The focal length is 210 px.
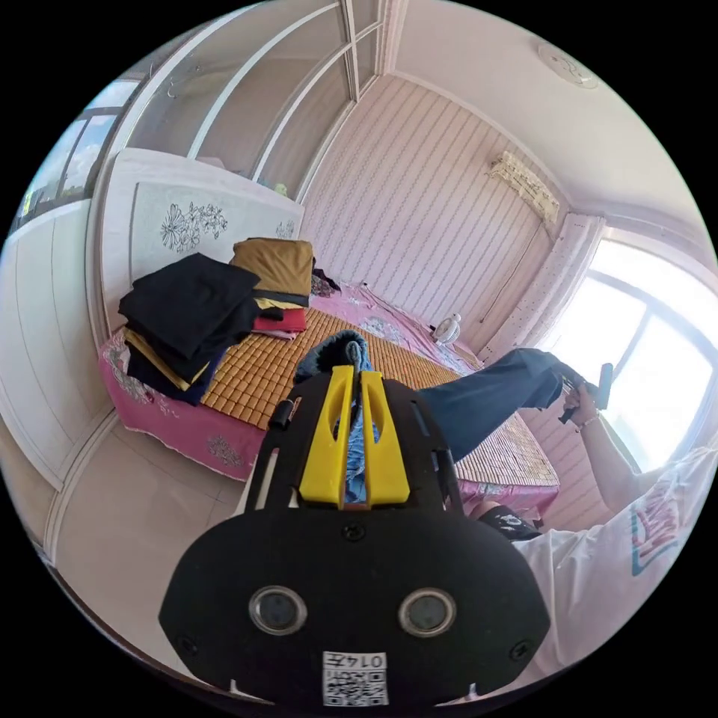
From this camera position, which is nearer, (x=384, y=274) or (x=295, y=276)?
(x=295, y=276)

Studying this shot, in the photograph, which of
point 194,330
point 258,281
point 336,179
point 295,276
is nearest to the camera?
point 194,330

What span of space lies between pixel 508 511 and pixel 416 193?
9.593 feet

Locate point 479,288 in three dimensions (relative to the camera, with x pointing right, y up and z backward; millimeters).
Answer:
(1679, 1099, -2573)

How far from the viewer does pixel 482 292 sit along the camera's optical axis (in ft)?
8.533

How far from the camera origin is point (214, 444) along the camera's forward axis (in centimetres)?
55.3

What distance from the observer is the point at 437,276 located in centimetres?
252.3

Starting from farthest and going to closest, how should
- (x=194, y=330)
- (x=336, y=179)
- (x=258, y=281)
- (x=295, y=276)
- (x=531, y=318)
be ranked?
1. (x=531, y=318)
2. (x=336, y=179)
3. (x=295, y=276)
4. (x=258, y=281)
5. (x=194, y=330)

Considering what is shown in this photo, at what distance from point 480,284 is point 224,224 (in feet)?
9.797

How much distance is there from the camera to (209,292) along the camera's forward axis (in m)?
0.469

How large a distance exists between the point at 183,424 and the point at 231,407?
214 mm

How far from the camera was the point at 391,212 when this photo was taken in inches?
82.33

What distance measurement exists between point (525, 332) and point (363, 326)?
235.6 centimetres

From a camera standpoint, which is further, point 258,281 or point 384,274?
point 384,274

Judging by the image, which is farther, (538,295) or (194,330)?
(538,295)

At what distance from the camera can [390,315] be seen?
6.813 feet

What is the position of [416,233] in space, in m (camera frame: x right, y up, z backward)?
(0.683, 1.624, -2.232)

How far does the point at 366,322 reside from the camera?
159.5cm

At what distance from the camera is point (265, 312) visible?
740 millimetres

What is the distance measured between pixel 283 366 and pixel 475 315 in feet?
9.646

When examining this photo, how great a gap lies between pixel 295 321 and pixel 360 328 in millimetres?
622

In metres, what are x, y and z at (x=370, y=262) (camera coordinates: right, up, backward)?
(0.127, 1.302, -2.446)

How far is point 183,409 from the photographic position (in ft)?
1.555
